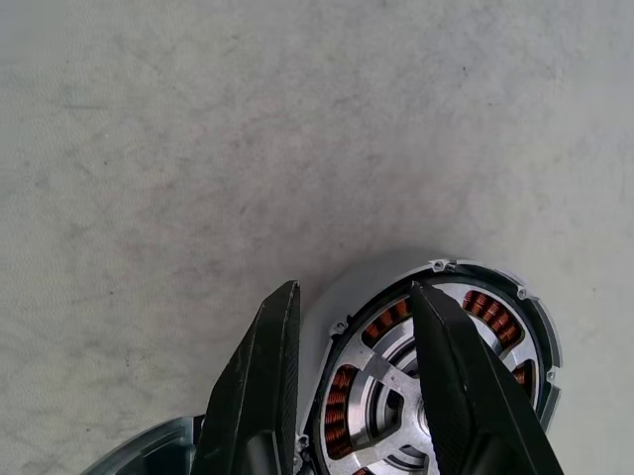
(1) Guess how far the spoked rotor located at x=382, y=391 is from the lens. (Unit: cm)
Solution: 10.7
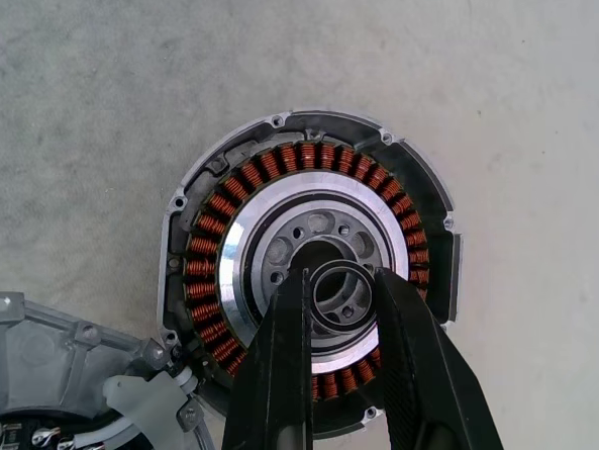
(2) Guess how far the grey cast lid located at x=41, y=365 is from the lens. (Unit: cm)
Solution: 9.9
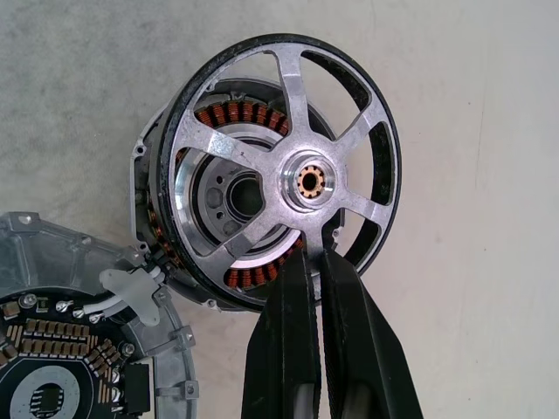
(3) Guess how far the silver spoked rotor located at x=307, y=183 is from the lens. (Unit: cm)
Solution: 9.6
